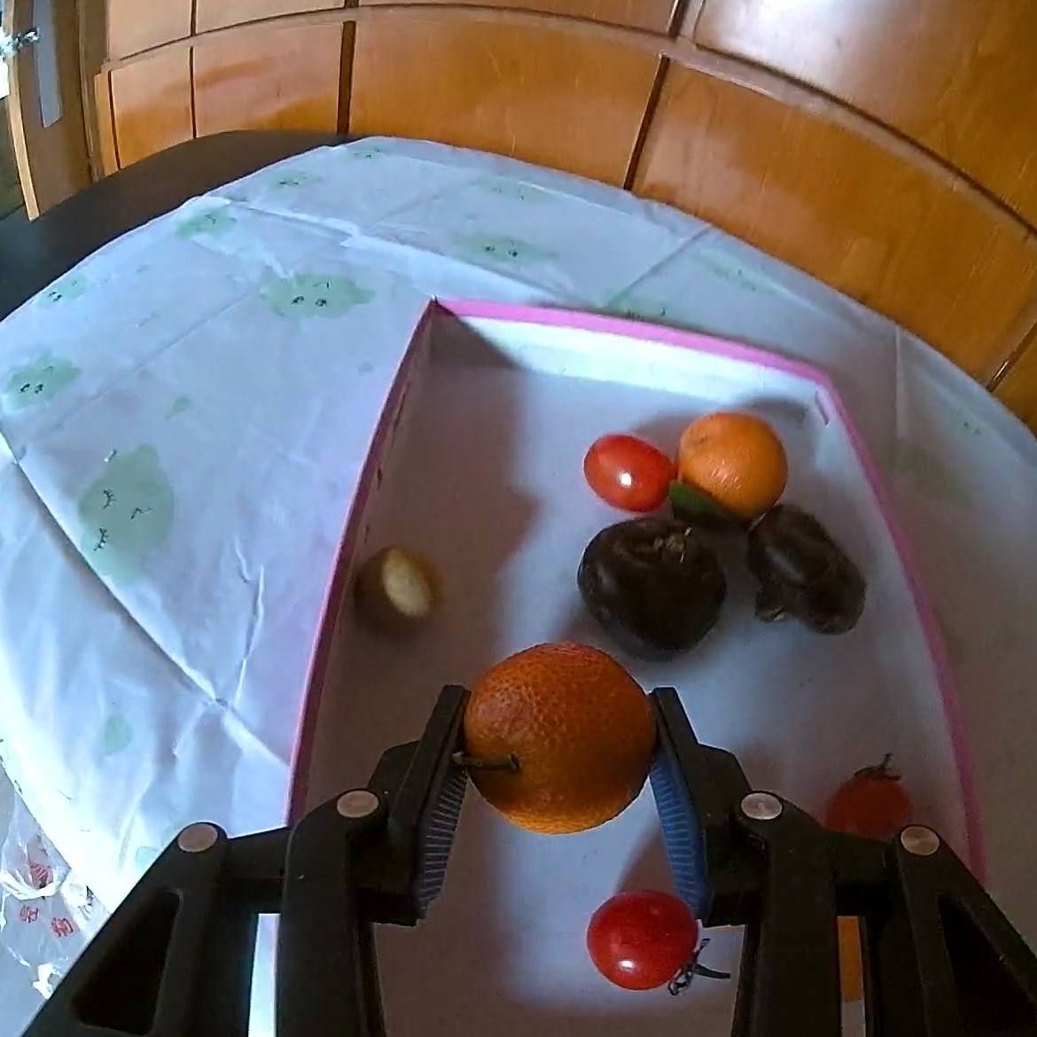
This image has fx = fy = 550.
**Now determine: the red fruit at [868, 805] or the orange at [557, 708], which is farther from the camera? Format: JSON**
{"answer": "red fruit"}

